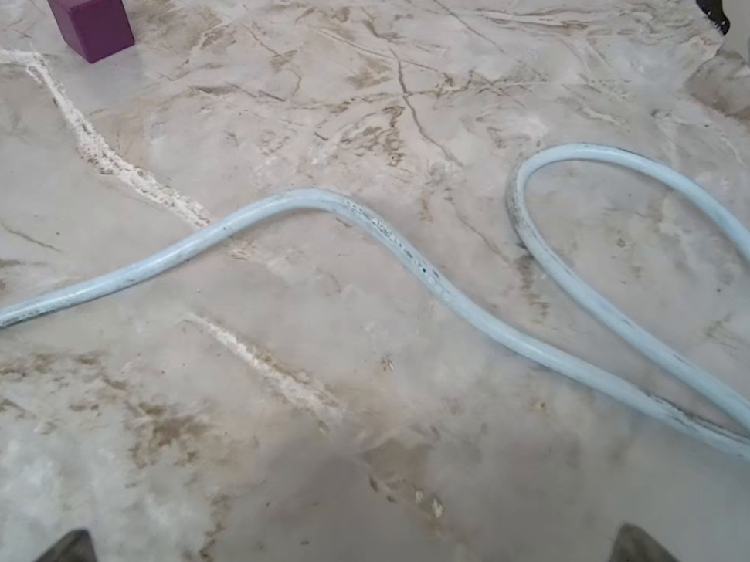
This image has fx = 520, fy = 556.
The vertical direction in the image that takes the gripper away from the cube located at (85, 4) is down.
For the cube located at (85, 4) to be centred across the width of the image, it must move to the right.
